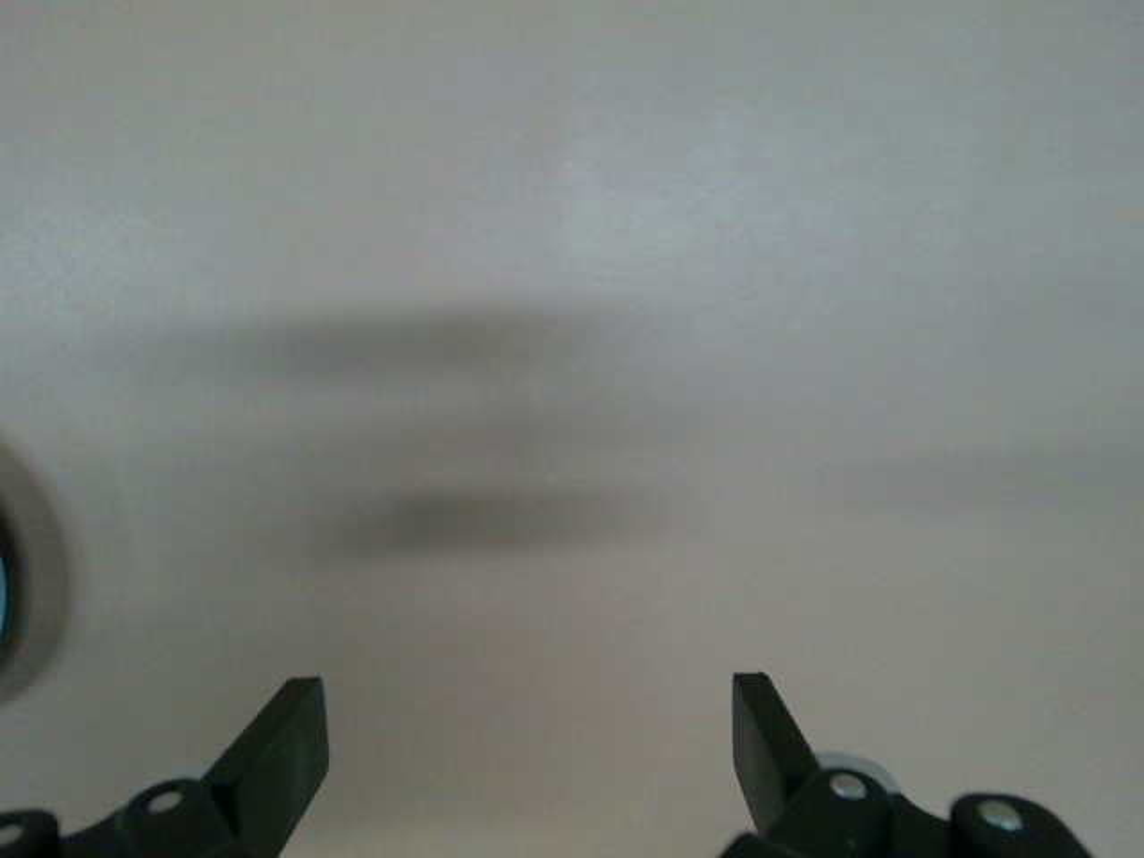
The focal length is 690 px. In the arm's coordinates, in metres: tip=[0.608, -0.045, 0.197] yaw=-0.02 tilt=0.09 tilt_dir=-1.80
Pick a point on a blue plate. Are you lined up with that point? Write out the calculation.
Blue plate: pixel (0, 594)
Going straight down, the gripper lands at: (559, 467)
Gap right in the image ≈ -0.299 m
Gap up in the image ≈ -0.065 m
Image right, in the arm's axes = (cos(yaw), sin(yaw)) = (cos(-0.02), sin(-0.02)) = (1.000, -0.020)
Image up, in the arm's axes = (-sin(yaw), cos(yaw)) = (0.020, 1.000)
Move = gap right × image right + gap up × image up = -0.299 × (1.000, -0.020) + (-0.065) × (0.020, 1.000) = (-0.300, -0.059) m
New position = tip + move = (0.608, -0.045) + (-0.300, -0.059) = (0.308, -0.104) m
Length of the move = √((-0.300)² + (-0.059)²) = 0.306 m
Lined up (within 0.02 m)? 0.306 ≥ 0.02, so no
